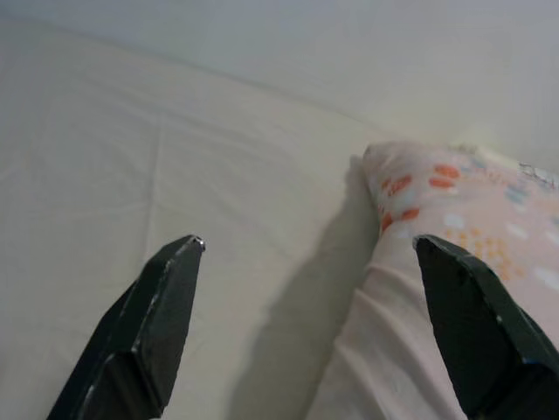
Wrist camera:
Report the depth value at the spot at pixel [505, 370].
6.8 cm.
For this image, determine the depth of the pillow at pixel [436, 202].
35.1 cm.
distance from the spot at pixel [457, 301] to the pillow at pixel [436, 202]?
28.7 cm.
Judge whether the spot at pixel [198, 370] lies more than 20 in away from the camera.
No.
